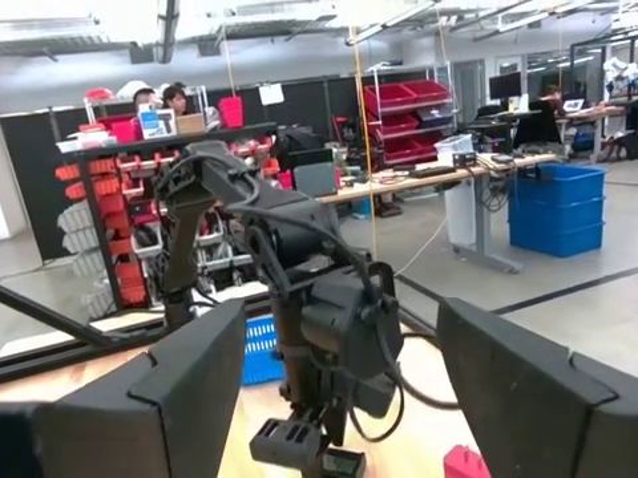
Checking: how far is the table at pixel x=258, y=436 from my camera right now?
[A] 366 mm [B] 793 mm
[A] 366 mm
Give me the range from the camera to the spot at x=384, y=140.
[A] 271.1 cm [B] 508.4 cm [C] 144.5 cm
[B] 508.4 cm
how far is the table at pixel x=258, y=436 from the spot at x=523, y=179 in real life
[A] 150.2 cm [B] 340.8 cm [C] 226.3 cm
[B] 340.8 cm
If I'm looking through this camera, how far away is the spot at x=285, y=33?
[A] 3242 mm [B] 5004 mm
[B] 5004 mm
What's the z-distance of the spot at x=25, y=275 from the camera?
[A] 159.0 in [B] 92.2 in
[A] 159.0 in
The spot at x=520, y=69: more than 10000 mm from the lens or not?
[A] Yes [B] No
[B] No
